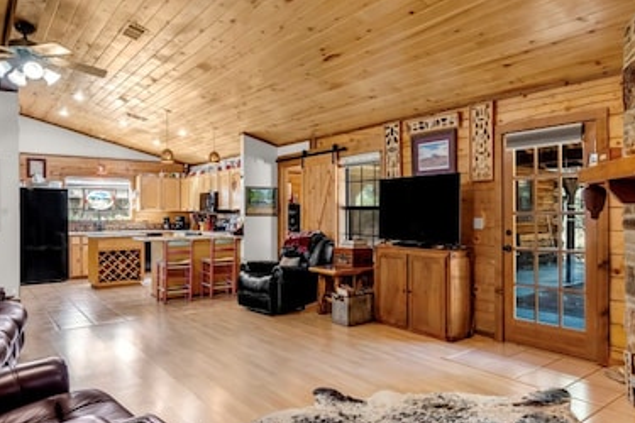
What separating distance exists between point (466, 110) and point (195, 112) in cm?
389

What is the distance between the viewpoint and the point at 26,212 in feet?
29.3

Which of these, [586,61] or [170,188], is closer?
[586,61]

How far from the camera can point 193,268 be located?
23.4 feet

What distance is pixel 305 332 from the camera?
4.93 metres

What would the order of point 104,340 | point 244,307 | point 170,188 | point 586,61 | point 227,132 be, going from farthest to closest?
point 170,188 > point 227,132 > point 244,307 > point 104,340 > point 586,61

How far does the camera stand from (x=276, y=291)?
19.0 ft

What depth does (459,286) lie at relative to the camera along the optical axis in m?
4.43

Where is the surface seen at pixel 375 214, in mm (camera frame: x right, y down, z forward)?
(783, 33, 5970)

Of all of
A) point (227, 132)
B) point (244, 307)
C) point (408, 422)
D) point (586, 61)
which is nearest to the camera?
point (408, 422)

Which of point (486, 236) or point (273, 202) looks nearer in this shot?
point (486, 236)

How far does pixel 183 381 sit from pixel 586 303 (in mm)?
3292

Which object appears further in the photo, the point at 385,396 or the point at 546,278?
the point at 546,278

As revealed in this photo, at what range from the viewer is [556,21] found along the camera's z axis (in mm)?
2928

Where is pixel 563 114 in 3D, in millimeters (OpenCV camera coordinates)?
(2142, -849, 3744)

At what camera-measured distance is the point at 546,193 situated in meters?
3.99

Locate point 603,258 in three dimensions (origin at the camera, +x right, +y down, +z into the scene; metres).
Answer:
(2.39, 0.39, 3.53)

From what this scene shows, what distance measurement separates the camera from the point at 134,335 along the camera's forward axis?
502 centimetres

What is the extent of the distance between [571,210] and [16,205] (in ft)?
19.8

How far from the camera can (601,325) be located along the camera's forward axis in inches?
138

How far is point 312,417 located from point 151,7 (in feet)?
10.9

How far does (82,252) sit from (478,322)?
302 inches

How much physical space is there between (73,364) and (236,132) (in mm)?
4239
